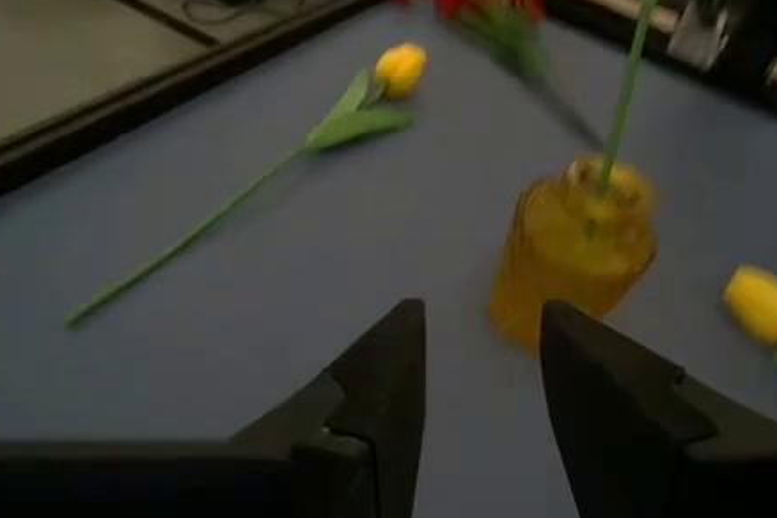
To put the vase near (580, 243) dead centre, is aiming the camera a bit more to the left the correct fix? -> No
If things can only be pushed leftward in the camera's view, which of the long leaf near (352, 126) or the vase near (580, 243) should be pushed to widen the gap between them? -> The long leaf
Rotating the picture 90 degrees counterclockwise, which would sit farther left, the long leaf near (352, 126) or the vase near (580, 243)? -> The long leaf
